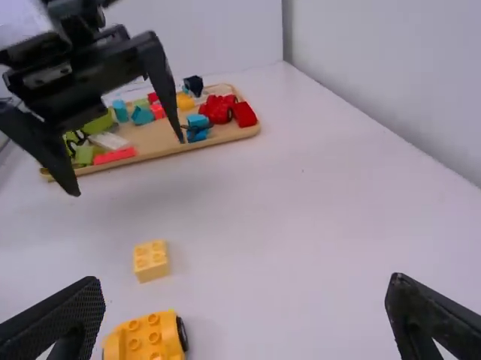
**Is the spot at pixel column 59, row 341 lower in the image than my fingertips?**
Yes.

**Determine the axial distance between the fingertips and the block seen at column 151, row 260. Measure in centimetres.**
About 16.2 cm, forward only.

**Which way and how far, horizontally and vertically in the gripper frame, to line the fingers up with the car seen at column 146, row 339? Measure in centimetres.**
The in-plane displacement from the gripper axis to the car seen at column 146, row 339 amounts to 7.6 cm left and 13.9 cm down.

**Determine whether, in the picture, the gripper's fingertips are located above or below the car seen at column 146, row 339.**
The gripper's fingertips appear above the car seen at column 146, row 339 in the picture.

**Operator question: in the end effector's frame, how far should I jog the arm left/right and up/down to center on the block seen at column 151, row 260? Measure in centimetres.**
To center the block seen at column 151, row 260 on the tool axis, the gripper moves 9.2 cm left and 12.6 cm down.

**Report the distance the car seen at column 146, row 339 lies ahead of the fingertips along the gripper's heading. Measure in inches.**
3.3 in forward.

